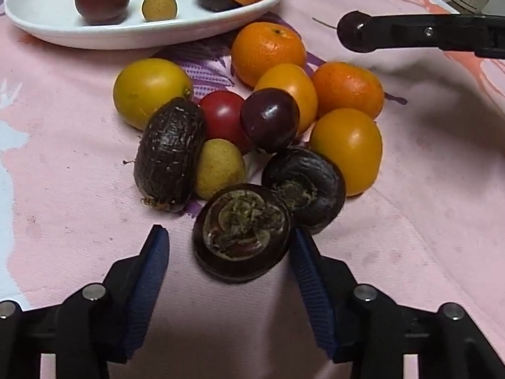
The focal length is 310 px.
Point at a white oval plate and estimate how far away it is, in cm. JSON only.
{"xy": [152, 36], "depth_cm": 16.7}
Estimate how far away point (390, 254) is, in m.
0.13
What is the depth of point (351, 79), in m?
0.15
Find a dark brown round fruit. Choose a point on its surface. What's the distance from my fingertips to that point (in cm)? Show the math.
Where the fingertips would meet: at (228, 237), depth ≈ 13.1 cm
Dark brown round fruit: at (242, 231), depth ≈ 10.7 cm
Forward = object depth - fingertip depth = 10.7 - 13.1 = -2.4 cm
Right of the fingertips ≈ 0.5 cm
Down from the fingertips ≈ -0.8 cm
Straight-line distance = √(forward² + right² + down²) = √((-2.4)² + 0.5² + (-0.8)²) = 2.6 cm
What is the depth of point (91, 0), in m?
0.18
